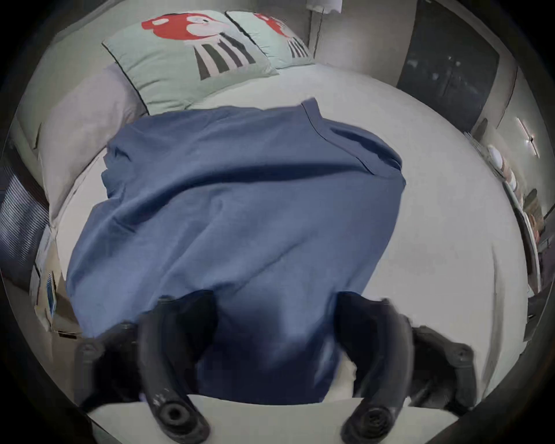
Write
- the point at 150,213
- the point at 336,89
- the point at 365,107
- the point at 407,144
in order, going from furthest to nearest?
1. the point at 336,89
2. the point at 365,107
3. the point at 407,144
4. the point at 150,213

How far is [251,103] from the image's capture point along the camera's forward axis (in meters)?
0.247

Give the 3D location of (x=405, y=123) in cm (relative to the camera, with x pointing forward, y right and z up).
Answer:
(26.7, 30.8, 23.7)

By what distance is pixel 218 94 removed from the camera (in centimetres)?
28.3

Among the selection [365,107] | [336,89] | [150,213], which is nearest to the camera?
[150,213]

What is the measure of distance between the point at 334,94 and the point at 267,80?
19.3cm

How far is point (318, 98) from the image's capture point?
0.273 meters

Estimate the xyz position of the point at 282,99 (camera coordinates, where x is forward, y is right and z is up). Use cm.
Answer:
(25.8, 0.9, 23.4)

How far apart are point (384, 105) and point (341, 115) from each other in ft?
0.813

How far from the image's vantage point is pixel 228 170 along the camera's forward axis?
157 mm

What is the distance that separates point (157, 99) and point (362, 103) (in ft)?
1.444

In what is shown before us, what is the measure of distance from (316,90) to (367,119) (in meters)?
0.167

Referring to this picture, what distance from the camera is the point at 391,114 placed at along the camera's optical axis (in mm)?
279

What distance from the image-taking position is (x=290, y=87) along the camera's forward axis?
1.021ft

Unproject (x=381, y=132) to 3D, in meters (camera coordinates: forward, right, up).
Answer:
(0.216, 0.177, 0.151)

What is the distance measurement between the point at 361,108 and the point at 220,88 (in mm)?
317

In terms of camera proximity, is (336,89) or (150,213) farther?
(336,89)

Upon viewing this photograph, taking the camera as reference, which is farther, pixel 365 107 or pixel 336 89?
pixel 336 89

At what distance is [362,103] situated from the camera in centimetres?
29.1

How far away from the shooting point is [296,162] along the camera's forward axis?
17.0cm

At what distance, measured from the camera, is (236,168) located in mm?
158

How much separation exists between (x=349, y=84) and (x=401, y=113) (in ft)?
0.740
